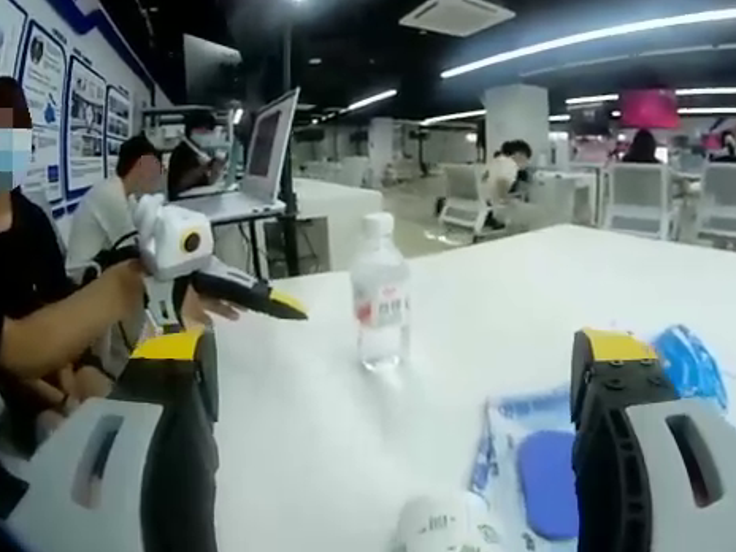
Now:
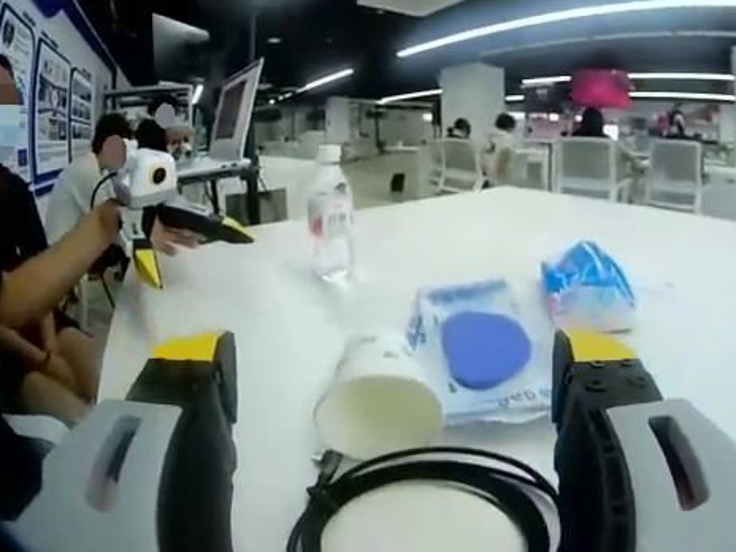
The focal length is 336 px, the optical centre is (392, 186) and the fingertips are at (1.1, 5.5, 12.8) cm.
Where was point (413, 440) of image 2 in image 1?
out of view
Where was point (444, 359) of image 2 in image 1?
[520, 498]
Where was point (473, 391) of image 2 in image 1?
[552, 543]
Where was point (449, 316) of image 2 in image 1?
[526, 436]
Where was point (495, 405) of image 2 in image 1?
out of view
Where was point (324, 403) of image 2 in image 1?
out of view
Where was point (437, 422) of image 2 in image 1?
out of view
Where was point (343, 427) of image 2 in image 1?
out of view
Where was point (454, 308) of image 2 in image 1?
[531, 424]
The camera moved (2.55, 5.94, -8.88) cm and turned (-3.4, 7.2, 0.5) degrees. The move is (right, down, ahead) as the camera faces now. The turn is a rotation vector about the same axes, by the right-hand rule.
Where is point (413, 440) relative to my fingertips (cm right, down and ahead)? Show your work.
Same point in image 1: out of view, so can't triangulate
Depth by eye: about 15.2 cm
Right of the camera: about 1.2 cm
Down from the camera: about 14.5 cm
From the fingertips = (right, down, depth) - fingertips = (1.2, 14.5, 15.2) - (1.1, 5.5, 12.8) = (0.1, 9.0, 2.4) cm
If I closed now, would that point be between the fingertips? no
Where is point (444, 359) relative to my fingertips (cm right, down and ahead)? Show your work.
Same point in image 1: (520, 498)
Lens distortion: too large to triangulate
Depth by eye: about 24.9 cm
Right of the camera: about 4.3 cm
Down from the camera: about 14.3 cm
From the fingertips = (right, down, depth) - fingertips = (4.3, 14.3, 24.9) - (1.1, 5.5, 12.8) = (3.2, 8.8, 12.1) cm
If I closed now, would that point be between the fingertips? no
